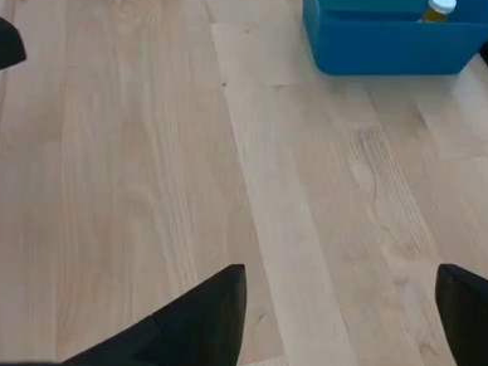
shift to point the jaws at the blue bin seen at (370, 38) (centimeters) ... 5 to the right; 7 up
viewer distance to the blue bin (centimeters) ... 38
